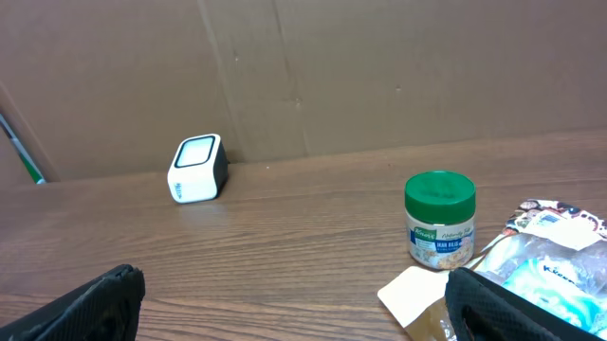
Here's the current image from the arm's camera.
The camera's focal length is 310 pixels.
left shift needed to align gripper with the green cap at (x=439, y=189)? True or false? False.
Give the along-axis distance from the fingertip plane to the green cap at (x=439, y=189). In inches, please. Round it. 8 in.
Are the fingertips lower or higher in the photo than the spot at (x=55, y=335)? Higher.
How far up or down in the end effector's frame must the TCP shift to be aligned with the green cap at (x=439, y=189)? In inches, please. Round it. 3 in down.
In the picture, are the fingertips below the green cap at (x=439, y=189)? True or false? True.
